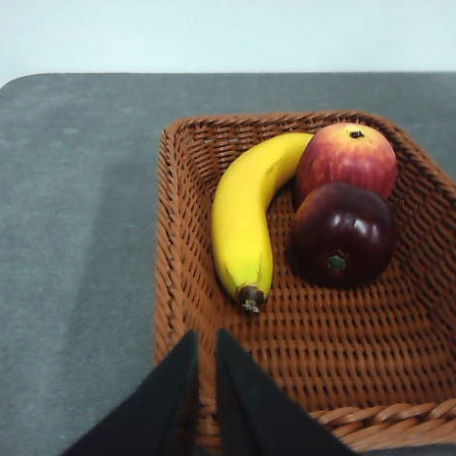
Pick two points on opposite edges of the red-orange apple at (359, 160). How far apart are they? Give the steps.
Physical size: about 6.6 cm
Opposite edges: (299, 162), (396, 159)
Size in pixels = sqrt((396 - 299)^2 + (162 - 159)^2) = 97 px
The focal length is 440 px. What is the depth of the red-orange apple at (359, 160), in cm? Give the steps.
Depth = focal length * physical size / size in pixels = 440 * 6.6 / 97 = 29.9 cm
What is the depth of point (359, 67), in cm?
68.7
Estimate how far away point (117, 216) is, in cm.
37.6
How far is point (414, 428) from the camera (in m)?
0.158
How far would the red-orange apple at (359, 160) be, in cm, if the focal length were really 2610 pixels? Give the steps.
Depth = focal length * physical size / size in pixels = 2610 * 6.6 / 97 = 177.6 cm
